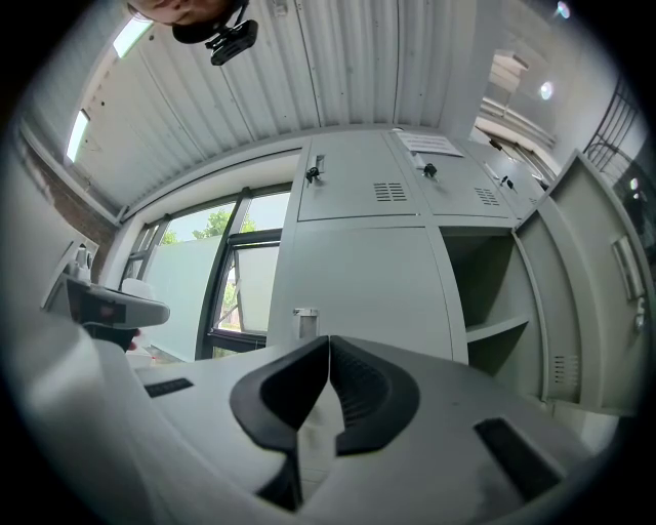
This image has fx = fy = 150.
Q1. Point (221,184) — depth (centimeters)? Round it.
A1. Close to 150cm.

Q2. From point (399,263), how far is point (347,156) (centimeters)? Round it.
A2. Roughly 36cm in a straight line.

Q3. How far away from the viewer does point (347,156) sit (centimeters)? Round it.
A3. Point (347,156) sits about 41cm away.

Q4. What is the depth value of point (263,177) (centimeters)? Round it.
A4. Roughly 149cm.

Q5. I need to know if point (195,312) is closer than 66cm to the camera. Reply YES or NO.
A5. NO

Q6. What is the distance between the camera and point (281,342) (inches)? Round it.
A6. Point (281,342) sits about 9in away.

